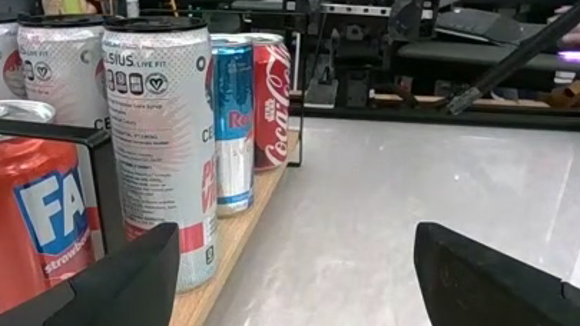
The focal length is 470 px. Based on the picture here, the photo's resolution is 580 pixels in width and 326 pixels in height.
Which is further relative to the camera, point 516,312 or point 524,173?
point 524,173

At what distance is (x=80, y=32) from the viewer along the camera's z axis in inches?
9.40

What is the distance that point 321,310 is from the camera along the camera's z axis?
1.093 feet

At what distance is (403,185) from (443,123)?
0.254 meters

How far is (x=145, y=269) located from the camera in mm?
79

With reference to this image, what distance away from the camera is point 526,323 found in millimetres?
72

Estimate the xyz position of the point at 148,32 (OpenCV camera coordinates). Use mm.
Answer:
(-68, -63, 218)

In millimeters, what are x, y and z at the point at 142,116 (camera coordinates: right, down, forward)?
(-75, -24, 231)

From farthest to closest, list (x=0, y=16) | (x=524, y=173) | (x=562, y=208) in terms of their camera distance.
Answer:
(x=524, y=173) → (x=562, y=208) → (x=0, y=16)

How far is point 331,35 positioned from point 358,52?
0.376 ft

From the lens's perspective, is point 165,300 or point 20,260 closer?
point 165,300

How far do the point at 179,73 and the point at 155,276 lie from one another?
16.0 cm

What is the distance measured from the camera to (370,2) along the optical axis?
563 mm

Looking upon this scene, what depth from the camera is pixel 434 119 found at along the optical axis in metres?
0.748

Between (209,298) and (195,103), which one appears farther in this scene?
(209,298)

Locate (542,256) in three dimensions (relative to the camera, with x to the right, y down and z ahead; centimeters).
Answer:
(21.4, 8.0, 41.2)

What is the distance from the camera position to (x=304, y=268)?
0.379 m

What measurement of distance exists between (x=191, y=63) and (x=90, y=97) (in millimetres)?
68

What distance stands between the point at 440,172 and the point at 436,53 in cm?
49.2

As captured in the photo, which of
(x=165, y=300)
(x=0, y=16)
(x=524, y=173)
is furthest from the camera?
(x=524, y=173)

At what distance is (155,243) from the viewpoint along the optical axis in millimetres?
90

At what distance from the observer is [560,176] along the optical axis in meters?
0.572
